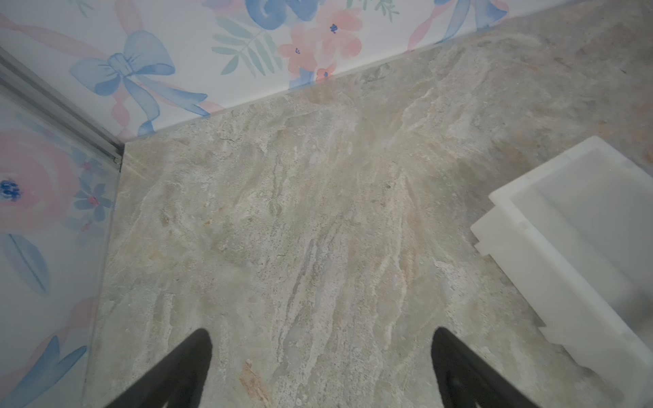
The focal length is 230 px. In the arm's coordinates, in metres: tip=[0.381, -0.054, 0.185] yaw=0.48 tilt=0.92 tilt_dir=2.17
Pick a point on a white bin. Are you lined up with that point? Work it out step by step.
White bin: pixel (565, 231)
Going straight down, the gripper lands at: (346, 325)
Offset right in the picture ~ 0.245 m
Offset up in the picture ~ 0.088 m
Picture right, in the arm's axes = (cos(yaw), sin(yaw)) = (cos(0.48), sin(0.48)) = (0.887, 0.462)
Picture up, in the arm's axes = (-sin(yaw), cos(yaw)) = (-0.462, 0.887)
Move = offset right * picture right + offset up * picture up = 0.245 * (0.887, 0.462) + 0.088 * (-0.462, 0.887) = (0.177, 0.191) m
Goal = tip + move = (0.381, -0.054) + (0.177, 0.191) = (0.558, 0.137) m
Distance to move = sqrt(0.177**2 + 0.191**2) = 0.260 m
Lined up (within 0.02 m)? 0.260 >= 0.02, so no
